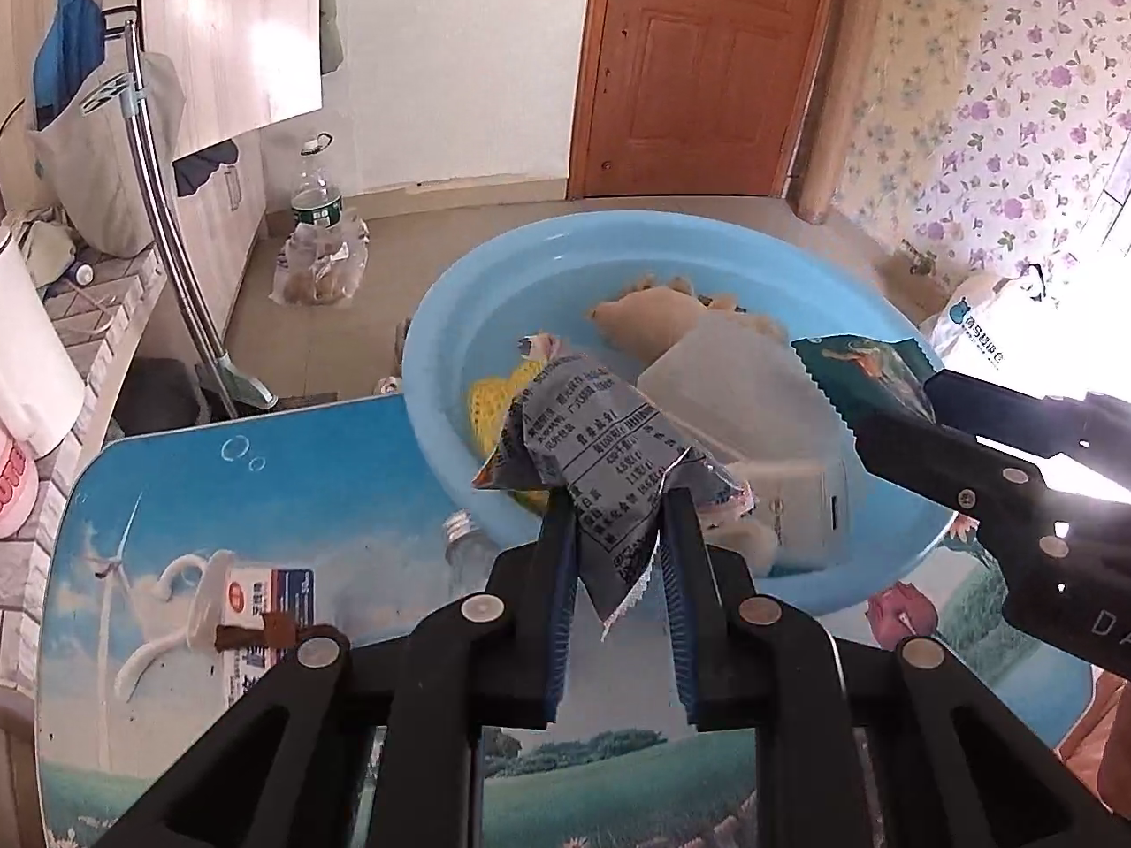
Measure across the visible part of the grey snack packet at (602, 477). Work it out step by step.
Physical size ≈ 4.7 cm
Endpoints: (523, 390), (655, 535)
Size in the image = sqrt((655 - 523)^2 + (535 - 390)^2) = 196 px
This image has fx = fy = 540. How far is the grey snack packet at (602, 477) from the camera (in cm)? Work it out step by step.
Depth = focal length * physical size / size in the image = 540 * 4.7 / 196 = 12.9 cm
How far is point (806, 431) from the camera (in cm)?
21.7
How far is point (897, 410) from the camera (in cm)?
13.7
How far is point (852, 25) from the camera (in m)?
1.485
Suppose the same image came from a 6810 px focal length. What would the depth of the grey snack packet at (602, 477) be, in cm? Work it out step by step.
Depth = focal length * physical size / size in the image = 6810 * 4.7 / 196 = 163.3 cm
